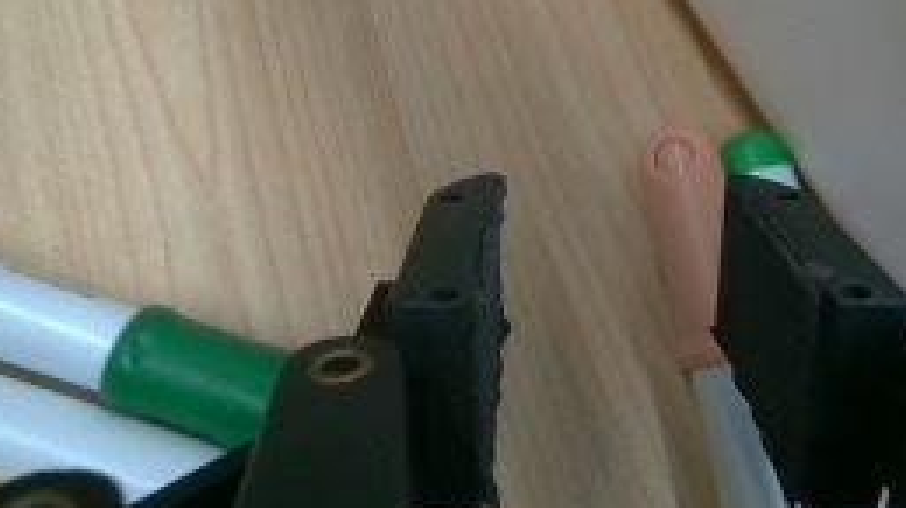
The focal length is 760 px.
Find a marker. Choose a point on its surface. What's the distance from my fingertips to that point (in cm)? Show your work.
Where the fingertips would meet: at (607, 241), depth: about 11.2 cm
Marker: at (176, 373), depth: about 12.1 cm
Ahead = object depth - fingertip depth = 12.1 - 11.2 = 0.9 cm
Right of the fingertips: about -6.8 cm
Down from the fingertips: about 2.2 cm
Total distance = sqrt(ahead^2 + right^2 + down^2) = sqrt(0.9^2 + (-6.8)^2 + 2.2^2) = 7.2 cm
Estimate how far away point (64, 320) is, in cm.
12.1
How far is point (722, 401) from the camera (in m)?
0.141
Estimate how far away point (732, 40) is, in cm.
15.6
